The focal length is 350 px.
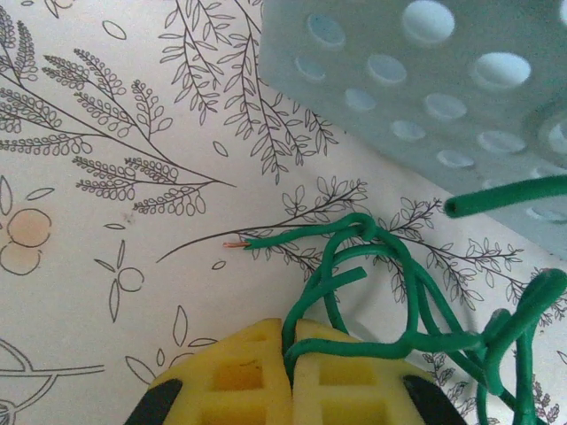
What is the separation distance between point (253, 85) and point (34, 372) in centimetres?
9.7

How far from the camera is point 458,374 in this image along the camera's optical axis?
0.104 meters

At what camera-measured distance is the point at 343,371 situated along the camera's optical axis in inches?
2.82

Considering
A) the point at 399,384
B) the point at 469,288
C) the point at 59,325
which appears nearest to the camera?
the point at 399,384

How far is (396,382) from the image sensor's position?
61 mm

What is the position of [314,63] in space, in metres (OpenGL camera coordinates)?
(0.007, 0.036, -0.082)

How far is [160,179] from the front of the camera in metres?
0.097

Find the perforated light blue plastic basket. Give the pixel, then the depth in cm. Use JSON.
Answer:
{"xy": [398, 72], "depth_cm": 7.0}

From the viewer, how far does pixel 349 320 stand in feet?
0.330

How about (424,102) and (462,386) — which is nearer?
(424,102)

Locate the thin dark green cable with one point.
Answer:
(410,276)

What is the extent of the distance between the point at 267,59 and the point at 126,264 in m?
0.066

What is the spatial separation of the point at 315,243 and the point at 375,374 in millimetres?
44

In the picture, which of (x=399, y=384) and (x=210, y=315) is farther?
(x=210, y=315)

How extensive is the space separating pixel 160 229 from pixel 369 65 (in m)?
0.067

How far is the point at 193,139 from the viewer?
10.0 centimetres

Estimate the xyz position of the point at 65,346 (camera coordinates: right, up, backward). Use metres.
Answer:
(-0.057, -0.034, -0.087)

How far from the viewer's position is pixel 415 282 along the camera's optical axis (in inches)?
3.98

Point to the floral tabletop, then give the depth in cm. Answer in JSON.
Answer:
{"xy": [106, 221], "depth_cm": 9.3}

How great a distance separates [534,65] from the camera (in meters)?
0.053
